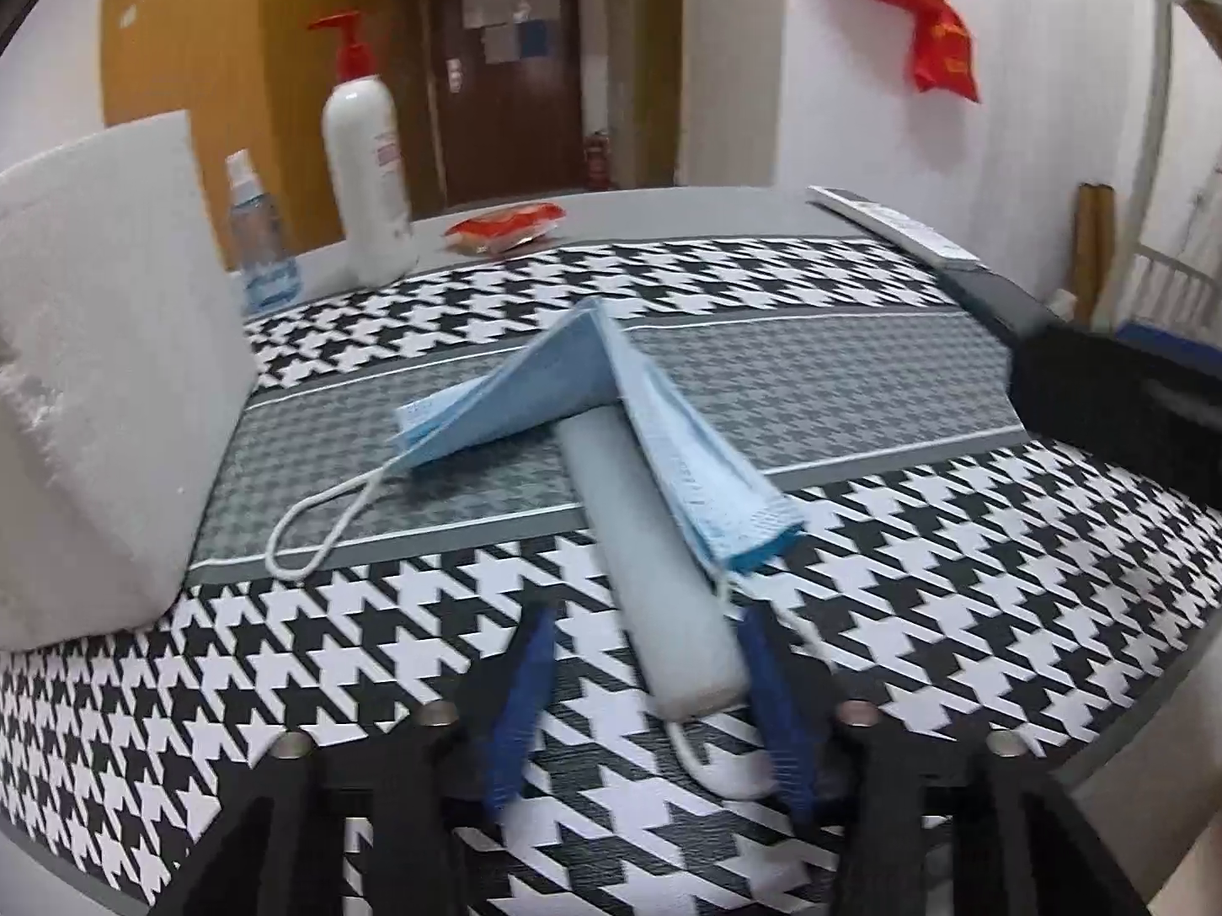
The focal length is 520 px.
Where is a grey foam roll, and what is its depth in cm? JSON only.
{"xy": [682, 640], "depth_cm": 11.7}
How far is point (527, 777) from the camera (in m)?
0.10
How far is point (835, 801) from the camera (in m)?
0.06
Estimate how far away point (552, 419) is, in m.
0.18
